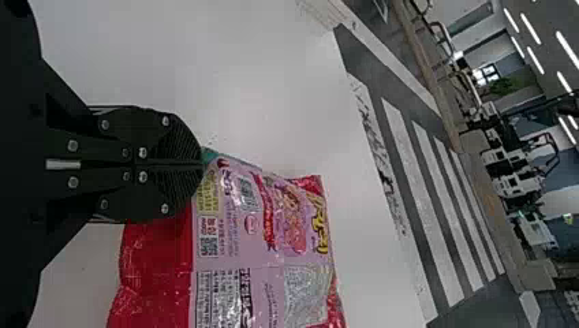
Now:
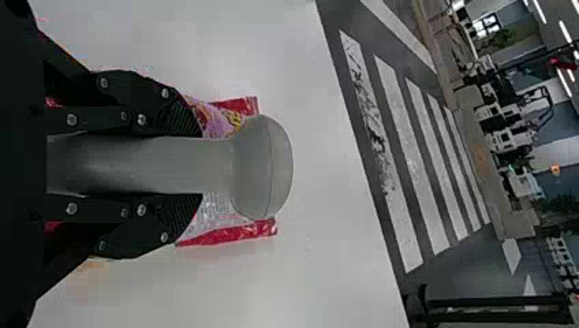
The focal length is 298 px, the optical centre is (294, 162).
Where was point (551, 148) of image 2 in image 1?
[560, 194]
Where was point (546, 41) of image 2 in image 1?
[546, 90]
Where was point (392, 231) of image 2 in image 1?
hidden
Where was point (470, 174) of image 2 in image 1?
[480, 220]
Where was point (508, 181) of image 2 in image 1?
[520, 227]
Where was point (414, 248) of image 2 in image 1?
[428, 299]
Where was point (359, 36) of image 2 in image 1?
[367, 79]
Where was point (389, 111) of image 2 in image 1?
[397, 152]
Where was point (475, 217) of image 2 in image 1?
[489, 267]
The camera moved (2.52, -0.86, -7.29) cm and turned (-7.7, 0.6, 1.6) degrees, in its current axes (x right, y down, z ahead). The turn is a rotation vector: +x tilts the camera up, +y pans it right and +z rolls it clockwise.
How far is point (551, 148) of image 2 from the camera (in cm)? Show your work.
Match in image 1: (560, 194)
Lens distortion: small
Corrected for the turn = (560, 194) rotated by (7.7, -0.6, -1.6) degrees = (554, 146)
Parallax in x = 554 − 551 = 3 px, too small to triangulate
Depth by eye ≈ 1152.7 cm
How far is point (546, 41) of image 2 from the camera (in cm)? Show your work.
Match in image 1: (546, 90)
Lens distortion: small
Corrected for the turn = (546, 90) rotated by (7.7, -0.6, -1.6) degrees = (549, 39)
Parallax in x = 549 − 546 = 3 px, too small to triangulate
Depth by eye ≈ 1052.7 cm
